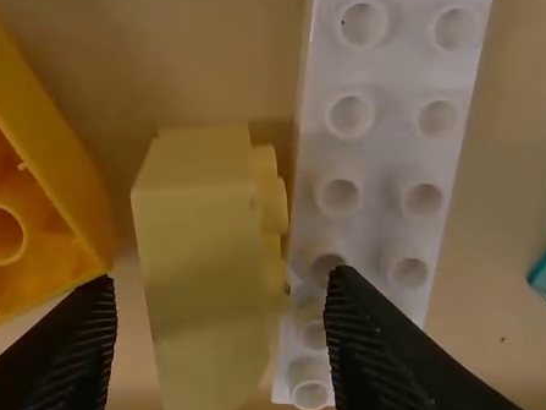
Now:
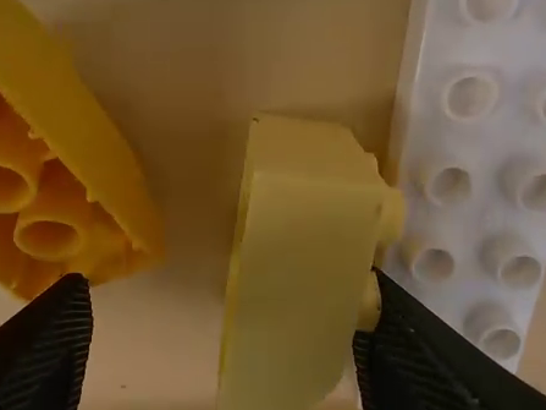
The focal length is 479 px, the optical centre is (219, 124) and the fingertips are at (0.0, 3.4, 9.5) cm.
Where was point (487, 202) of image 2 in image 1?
[375, 210]
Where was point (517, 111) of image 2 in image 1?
[395, 127]
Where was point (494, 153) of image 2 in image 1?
[377, 165]
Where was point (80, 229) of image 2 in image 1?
[22, 221]
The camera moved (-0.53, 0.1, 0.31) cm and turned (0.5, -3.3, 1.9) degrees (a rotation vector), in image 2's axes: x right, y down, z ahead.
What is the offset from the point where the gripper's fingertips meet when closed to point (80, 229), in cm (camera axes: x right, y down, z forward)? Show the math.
Same point in image 1: (22, 221)
Lens distortion: small
Corrected for the turn = (22, 221) rotated by (-0.5, 3.3, -1.9) degrees = (57, 229)
Shift in x = 57 - 80 = -23 px
Pixels from centre = 57 - 219 = -162 px
Depth = (focal length * move right - pixels from centre * move ahead) / shift = (479 * (-0.53) - (-162) * 0.31) / (-23) = (-253.87 - (-50.22)) / (-23) = -203.65 / (-23) = 8.9 cm
Right of the camera = (x - centre x) * depth / focal length = (80 - 219) * 8.9 / 479 = -2.6 cm
Down from the camera = (y - centre y) * depth / focal length = (229 - 124) * 8.9 / 479 = 2.0 cm
From the fingertips = (right, down, depth) - fingertips = (-2.6, 2.0, 8.9) - (0.0, 3.4, 9.5) = (-2.6, -1.4, -0.6) cm
Is that point where the fingertips would close? maybe
